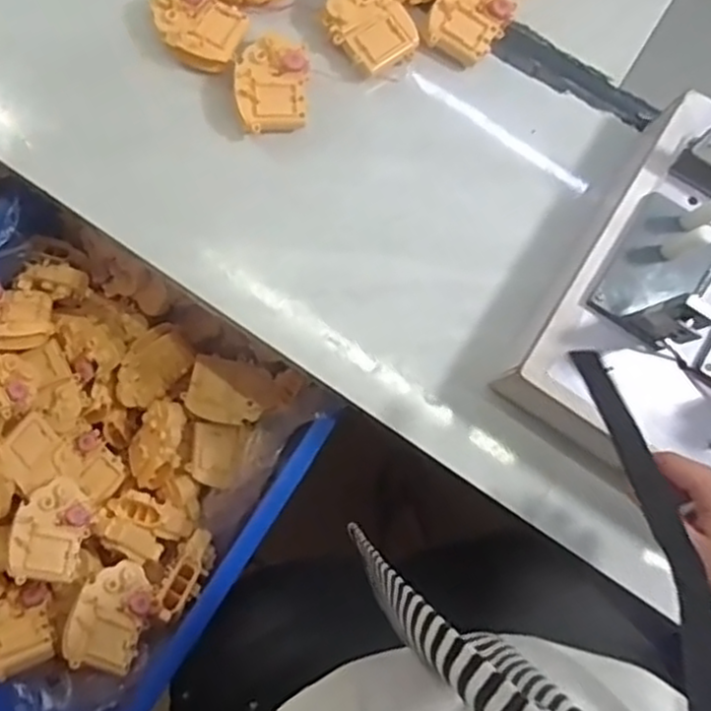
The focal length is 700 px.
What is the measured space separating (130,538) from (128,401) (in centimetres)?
14.4

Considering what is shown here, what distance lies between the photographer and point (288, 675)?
0.52 metres

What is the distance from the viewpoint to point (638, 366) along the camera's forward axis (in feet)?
2.00

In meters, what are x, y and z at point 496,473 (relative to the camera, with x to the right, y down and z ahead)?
(0.117, 0.098, 0.655)

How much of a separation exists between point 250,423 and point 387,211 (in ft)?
0.93

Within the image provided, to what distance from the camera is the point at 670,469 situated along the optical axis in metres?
0.55

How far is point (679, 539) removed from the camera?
1.482 ft

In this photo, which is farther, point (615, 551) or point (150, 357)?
point (150, 357)

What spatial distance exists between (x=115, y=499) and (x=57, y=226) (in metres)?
0.31

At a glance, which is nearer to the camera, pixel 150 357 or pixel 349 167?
pixel 349 167

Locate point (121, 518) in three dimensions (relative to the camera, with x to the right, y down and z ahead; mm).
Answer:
(-241, 166, 718)

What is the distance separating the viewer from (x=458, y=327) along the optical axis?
2.178 feet

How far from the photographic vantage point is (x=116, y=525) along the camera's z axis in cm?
69.8

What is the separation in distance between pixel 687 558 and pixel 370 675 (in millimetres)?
192

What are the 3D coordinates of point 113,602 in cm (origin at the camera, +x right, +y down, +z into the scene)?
(-23.3, 23.4, 68.0)

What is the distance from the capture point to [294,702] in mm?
457

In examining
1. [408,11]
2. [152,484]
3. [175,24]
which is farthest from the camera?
[152,484]

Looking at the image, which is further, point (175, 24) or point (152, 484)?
point (152, 484)

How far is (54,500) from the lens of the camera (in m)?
0.69

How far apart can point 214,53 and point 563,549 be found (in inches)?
21.22

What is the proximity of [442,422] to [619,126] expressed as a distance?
34.9 centimetres

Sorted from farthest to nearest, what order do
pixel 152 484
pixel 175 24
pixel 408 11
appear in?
1. pixel 152 484
2. pixel 408 11
3. pixel 175 24

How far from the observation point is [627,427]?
50.3cm
